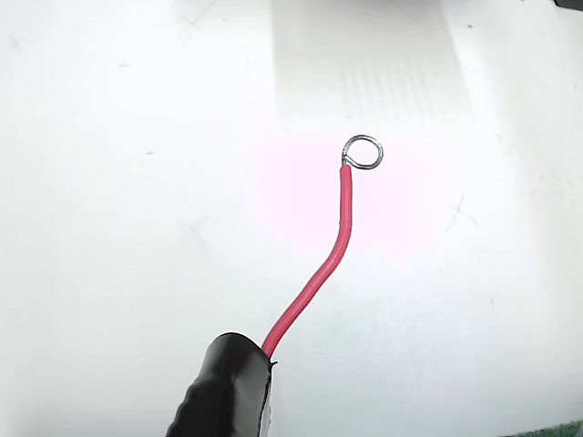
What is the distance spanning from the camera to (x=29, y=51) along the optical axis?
299mm

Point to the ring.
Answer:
(363, 151)

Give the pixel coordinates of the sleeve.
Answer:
(223, 387)

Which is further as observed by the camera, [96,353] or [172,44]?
[172,44]

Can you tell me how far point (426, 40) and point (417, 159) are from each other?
0.231 feet

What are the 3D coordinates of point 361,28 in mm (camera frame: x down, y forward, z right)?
(-95, 297, 26)

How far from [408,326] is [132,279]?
11.0 cm

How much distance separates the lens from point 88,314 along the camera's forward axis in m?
0.24

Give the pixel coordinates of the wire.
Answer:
[327, 270]

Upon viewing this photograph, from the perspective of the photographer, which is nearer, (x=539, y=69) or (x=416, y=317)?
(x=416, y=317)

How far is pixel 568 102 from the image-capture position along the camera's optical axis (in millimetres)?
278

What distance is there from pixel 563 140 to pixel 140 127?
19.5cm

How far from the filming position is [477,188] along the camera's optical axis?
259 millimetres

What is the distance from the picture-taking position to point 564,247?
247mm

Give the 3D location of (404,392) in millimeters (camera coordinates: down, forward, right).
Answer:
(64, 223, 35)

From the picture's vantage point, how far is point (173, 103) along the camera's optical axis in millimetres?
280

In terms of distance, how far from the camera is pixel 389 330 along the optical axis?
234mm

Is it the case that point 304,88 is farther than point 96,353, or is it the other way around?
point 304,88

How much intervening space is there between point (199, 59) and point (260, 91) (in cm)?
3.7

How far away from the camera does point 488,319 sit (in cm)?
23.5
